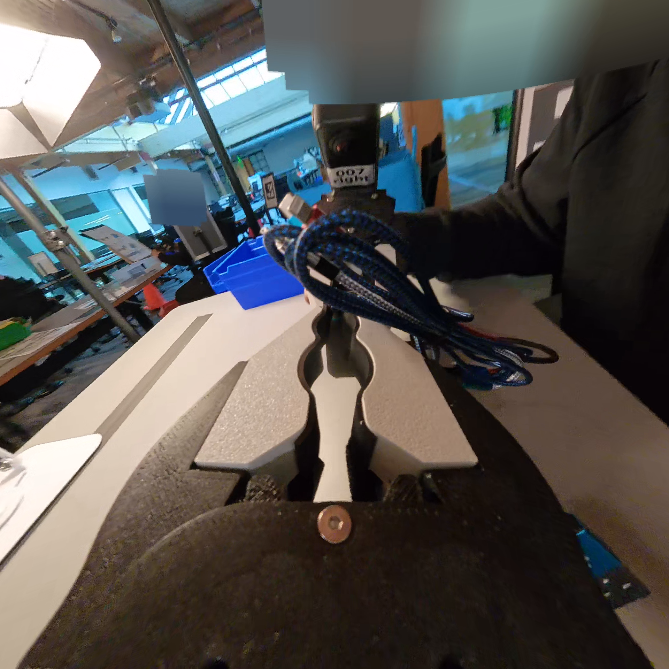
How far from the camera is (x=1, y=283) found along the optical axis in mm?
2535

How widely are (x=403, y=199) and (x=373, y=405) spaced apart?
0.91 metres

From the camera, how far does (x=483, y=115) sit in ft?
13.62

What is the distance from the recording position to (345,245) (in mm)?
89

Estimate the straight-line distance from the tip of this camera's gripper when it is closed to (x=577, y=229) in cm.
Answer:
28.1

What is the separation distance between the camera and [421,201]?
0.92m

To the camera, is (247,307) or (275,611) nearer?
(275,611)

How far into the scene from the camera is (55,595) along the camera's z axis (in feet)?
0.75

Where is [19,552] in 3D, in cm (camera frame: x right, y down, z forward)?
(-30.8, 21.4, 27.5)

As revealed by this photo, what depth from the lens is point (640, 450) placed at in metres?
0.18

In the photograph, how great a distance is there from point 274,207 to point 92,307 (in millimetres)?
1737

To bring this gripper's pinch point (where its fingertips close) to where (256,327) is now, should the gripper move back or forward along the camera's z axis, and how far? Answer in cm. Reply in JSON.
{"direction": "forward", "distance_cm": 37.2}

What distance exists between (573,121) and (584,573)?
1.283 ft

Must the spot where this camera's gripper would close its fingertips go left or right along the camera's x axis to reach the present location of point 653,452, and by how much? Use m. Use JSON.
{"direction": "right", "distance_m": 0.206}

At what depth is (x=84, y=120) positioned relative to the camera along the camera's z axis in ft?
15.25

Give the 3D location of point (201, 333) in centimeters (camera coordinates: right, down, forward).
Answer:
(-28.0, -0.3, 59.1)

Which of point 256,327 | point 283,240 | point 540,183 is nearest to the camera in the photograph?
point 283,240

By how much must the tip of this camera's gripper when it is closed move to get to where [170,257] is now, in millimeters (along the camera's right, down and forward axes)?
(-1302, -593, 2071)

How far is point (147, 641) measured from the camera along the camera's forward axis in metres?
0.04

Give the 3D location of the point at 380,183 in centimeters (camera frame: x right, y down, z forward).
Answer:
(13.7, -44.8, 83.3)

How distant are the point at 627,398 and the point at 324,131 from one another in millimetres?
296

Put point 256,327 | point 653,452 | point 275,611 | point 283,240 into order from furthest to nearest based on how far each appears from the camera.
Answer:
point 256,327, point 653,452, point 283,240, point 275,611

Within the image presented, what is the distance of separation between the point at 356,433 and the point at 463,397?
0.107 ft

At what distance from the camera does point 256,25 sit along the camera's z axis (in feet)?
14.67

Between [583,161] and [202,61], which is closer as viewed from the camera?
[583,161]

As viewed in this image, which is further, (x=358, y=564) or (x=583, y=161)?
(x=583, y=161)

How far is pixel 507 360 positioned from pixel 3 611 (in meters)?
0.43
